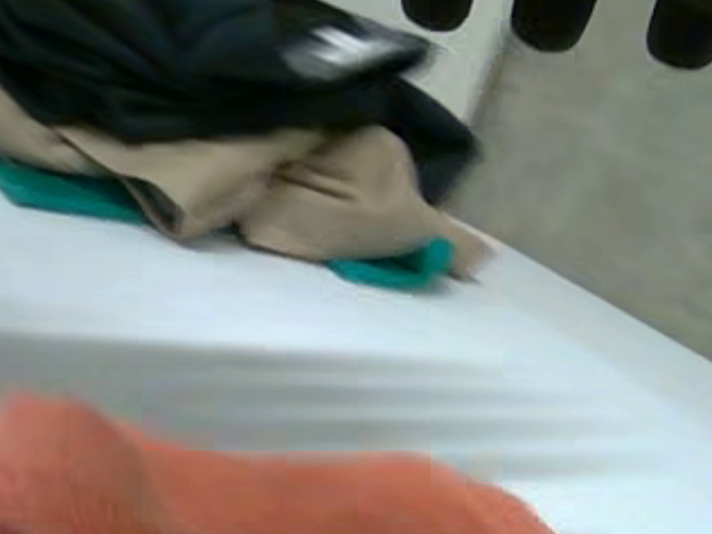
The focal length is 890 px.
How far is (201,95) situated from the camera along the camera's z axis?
47.8 centimetres

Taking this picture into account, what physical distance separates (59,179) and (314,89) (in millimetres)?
148

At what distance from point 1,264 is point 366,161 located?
0.245 m

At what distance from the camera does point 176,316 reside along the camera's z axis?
0.382m

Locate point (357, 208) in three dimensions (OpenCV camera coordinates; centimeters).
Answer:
(0.0, -3.3, 51.2)

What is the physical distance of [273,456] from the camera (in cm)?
29.7

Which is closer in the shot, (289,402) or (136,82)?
(289,402)

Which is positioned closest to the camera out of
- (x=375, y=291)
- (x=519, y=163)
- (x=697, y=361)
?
(x=375, y=291)

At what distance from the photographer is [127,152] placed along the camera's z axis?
0.484 m

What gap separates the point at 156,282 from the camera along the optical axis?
0.409 metres

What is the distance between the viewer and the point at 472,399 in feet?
1.352

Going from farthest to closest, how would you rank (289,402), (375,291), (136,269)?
(375,291), (136,269), (289,402)

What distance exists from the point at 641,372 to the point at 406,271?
0.166 m

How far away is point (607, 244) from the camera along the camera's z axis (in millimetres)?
783

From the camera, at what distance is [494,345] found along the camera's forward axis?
0.506 meters

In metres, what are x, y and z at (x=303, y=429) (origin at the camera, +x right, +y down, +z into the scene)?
(-0.020, 0.060, 0.324)

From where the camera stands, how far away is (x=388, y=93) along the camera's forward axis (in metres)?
0.556

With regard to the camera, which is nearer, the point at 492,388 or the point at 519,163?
the point at 492,388

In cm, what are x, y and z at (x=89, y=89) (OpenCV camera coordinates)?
(-14.3, -9.5, 47.3)

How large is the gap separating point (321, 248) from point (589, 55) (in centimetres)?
41.6

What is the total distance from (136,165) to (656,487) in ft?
0.991

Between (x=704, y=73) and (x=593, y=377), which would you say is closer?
(x=593, y=377)

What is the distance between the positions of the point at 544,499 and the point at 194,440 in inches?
5.42
